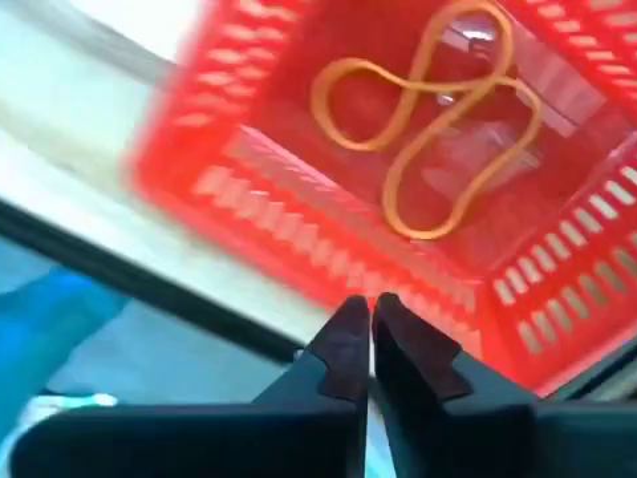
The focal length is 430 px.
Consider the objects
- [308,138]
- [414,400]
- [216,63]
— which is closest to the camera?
[414,400]

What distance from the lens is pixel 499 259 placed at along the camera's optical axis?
0.18 meters

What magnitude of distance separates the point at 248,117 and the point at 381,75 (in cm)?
5.0

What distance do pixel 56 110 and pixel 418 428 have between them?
0.588ft

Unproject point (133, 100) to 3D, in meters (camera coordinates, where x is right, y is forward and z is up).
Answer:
(-0.071, 0.168, 0.053)

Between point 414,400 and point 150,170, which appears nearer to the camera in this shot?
point 414,400

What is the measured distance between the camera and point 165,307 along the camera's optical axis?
22.0 cm

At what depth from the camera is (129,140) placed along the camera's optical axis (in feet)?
0.58

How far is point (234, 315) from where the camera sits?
21.8cm

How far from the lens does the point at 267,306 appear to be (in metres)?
0.21

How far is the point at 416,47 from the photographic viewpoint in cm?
14.5

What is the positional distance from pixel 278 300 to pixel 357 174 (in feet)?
0.26

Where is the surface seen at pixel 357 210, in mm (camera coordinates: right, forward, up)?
(16, 175, 12)

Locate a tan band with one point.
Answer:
[431,121]

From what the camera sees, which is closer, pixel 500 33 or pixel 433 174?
pixel 500 33

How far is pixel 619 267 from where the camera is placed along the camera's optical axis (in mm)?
140

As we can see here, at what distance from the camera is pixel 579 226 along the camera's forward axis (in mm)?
159

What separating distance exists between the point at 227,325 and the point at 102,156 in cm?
9.9
